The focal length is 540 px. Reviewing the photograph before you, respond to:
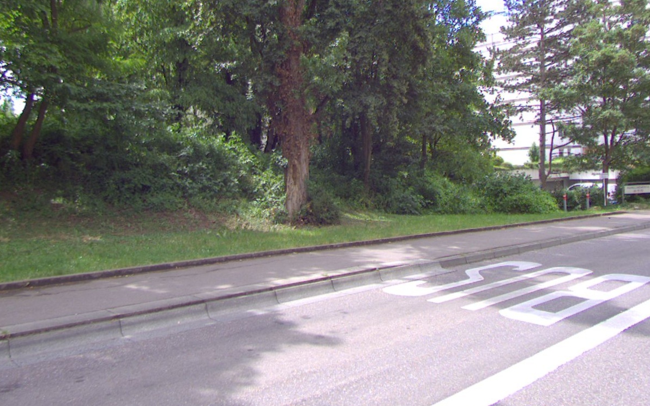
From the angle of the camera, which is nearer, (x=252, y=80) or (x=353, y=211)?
(x=252, y=80)

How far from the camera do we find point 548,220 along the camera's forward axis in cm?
1633

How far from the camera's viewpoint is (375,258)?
8806mm

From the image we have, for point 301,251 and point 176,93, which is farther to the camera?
point 176,93

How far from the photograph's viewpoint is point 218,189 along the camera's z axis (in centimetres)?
1421

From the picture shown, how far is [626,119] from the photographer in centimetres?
2341

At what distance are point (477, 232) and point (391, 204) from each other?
6.80m

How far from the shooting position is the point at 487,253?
1023cm

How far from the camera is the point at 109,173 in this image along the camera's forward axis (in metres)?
13.5

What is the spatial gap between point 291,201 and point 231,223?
1.76 metres

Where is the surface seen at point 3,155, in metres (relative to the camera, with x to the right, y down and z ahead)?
(-7.67, -1.08, 12.16)

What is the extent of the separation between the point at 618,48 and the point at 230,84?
52.5 ft

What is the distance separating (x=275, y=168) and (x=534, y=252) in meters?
9.08

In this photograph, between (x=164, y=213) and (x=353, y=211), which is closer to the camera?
(x=164, y=213)

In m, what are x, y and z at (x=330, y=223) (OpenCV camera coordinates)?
(0.11, 0.47, 13.50)

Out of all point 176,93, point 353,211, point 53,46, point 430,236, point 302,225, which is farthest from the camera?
point 176,93

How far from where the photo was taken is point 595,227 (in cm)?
1457

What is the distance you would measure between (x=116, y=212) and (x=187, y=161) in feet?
10.7

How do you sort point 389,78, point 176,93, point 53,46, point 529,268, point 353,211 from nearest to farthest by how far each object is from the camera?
point 529,268, point 53,46, point 389,78, point 353,211, point 176,93

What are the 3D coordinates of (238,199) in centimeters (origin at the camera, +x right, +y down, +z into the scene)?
(-229, -8, 1413)

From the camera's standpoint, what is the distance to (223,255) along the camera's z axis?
828 cm

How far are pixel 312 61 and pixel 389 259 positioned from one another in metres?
5.42

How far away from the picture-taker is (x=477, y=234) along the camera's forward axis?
41.4 ft
